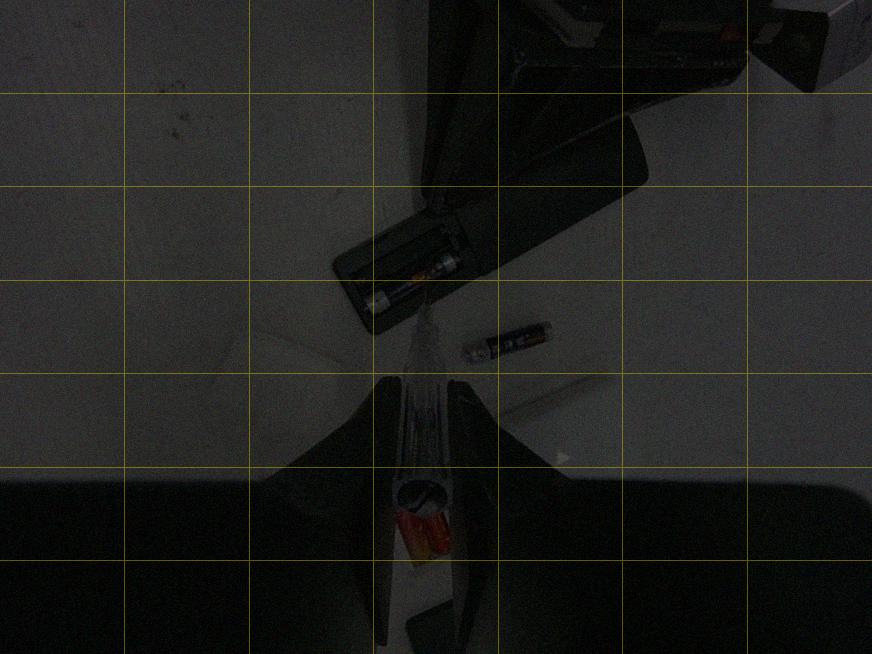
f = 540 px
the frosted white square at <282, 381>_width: 3cm
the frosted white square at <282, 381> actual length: 5cm
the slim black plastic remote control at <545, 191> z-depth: 24cm
